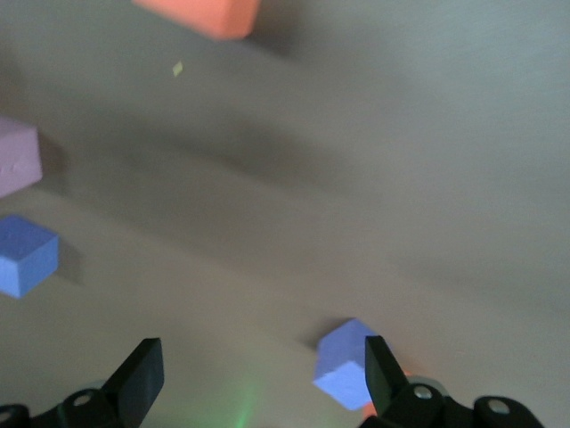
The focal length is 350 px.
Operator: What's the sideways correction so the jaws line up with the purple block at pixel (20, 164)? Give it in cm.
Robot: 25.6 left
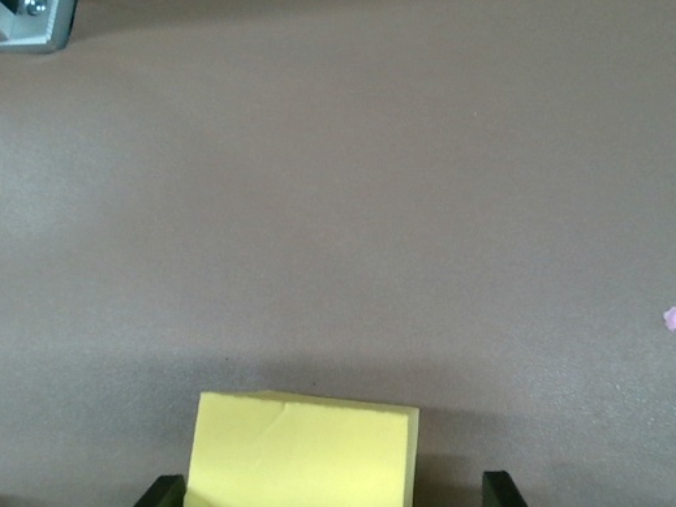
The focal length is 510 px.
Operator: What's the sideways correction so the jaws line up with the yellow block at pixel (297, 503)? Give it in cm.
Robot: 0.9 left
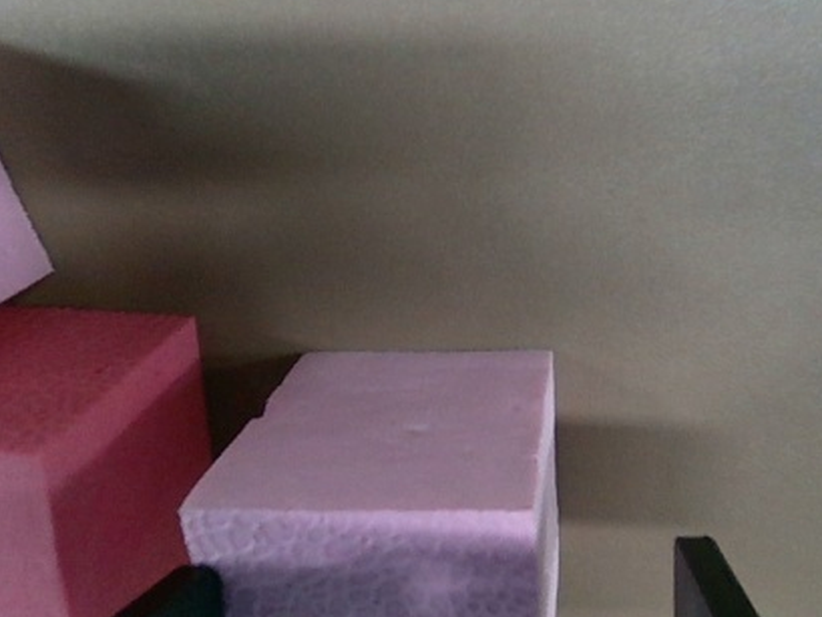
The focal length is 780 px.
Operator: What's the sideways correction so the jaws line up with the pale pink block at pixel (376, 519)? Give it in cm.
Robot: 0.9 left
